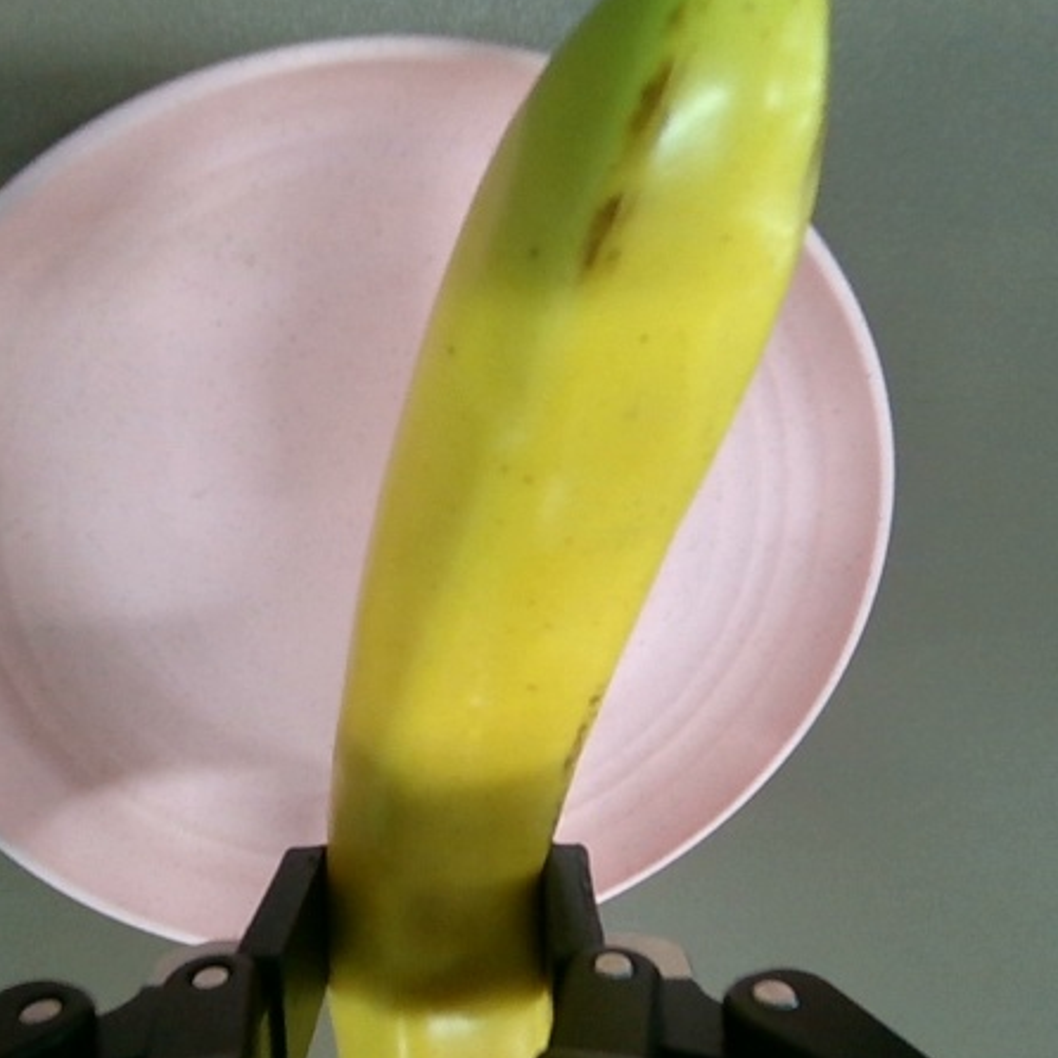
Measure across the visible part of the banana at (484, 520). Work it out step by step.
True span ≈ 3.7 cm
Edge pixels: (386, 489), (652, 574)
Span in pixels = √((652 − 386)² + (574 − 489)²) = 279 px
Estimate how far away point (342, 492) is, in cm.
18.6
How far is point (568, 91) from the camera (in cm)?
9.9
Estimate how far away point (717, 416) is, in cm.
11.2
